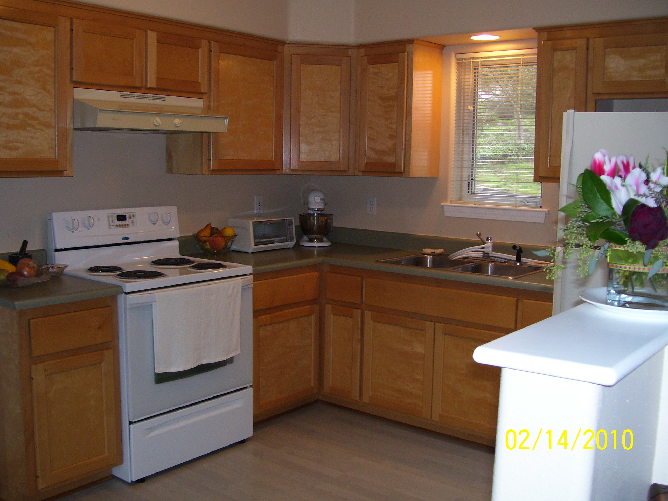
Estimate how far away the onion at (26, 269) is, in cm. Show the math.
Endpoints: (16, 267), (37, 267)
True span ≈ 9.7 cm
Apparent span = 37 − 16 = 21 px
Focal length ≈ 710 px
Depth = focal length × true span / apparent span = 710 × 9.7 / 21 = 328.0 cm
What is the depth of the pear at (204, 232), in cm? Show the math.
Endpoints: (196, 236), (211, 225)
True span ≈ 10.5 cm
Apparent span = √((211 − 196)² + (236 − 225)²) = 19 px
Depth = focal length × true span / apparent span = 710 × 10.5 / 19 = 392.4 cm
